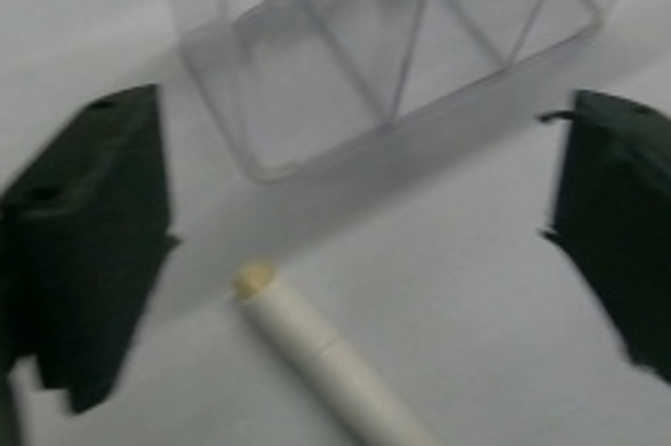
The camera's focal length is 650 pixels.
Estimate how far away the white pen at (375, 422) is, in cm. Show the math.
True span ≈ 1.3 cm
Edges: (358, 439), (400, 401)
Apparent span = √((400 - 358)² + (439 - 401)²) = 57 px
Depth = focal length × true span / apparent span = 650 × 1.3 / 57 = 14.8 cm
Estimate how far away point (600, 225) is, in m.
0.098
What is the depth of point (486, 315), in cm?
16.7
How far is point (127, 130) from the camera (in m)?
0.092
